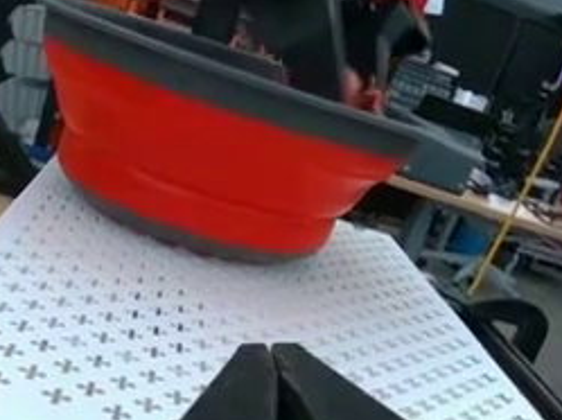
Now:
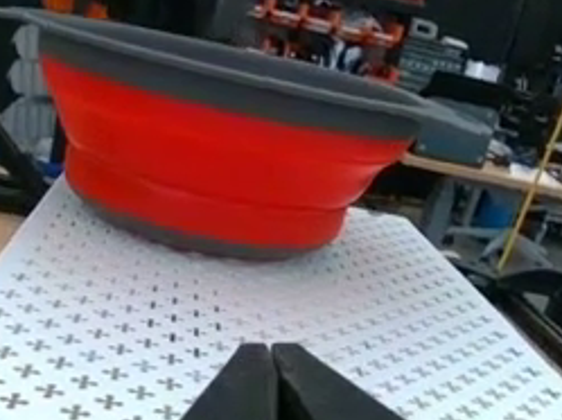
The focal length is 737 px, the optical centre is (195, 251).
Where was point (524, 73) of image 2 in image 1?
[511, 106]
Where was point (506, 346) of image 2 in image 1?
[480, 371]
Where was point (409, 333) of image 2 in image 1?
[388, 348]
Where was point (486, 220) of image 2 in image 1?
[460, 246]
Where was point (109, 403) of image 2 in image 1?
[90, 389]
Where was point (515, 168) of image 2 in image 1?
[494, 198]
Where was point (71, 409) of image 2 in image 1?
[52, 392]
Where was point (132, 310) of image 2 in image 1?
[116, 299]
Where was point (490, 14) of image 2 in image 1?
[483, 44]
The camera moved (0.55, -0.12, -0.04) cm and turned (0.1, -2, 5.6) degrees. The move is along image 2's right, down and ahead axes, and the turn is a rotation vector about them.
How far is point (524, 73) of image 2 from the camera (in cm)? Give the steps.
Same point in image 1: (511, 106)
Lens distortion: small
Corrected for the turn = (511, 106) rotated by (-0.1, 2, -5.6) degrees = (526, 73)
Disparity in x = 526 - 524 = 2 px, too small to triangulate
Depth ≈ 430.6 cm
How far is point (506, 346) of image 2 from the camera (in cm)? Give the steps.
Same point in image 1: (480, 371)
Lens distortion: small
Corrected for the turn = (480, 371) rotated by (-0.1, 2, -5.6) degrees = (521, 344)
Disparity in x = 521 - 506 = 15 px
Pixels from centre = 521 - 195 = 326 px
Depth = (focal length · move right - pixels from centre · move ahead) / disparity = (737 · 0.55 - 326 · (-0.04)) / 15 = (405.35 - (-13.04)) / 15 = 418.39 / 15 = 27.9 cm
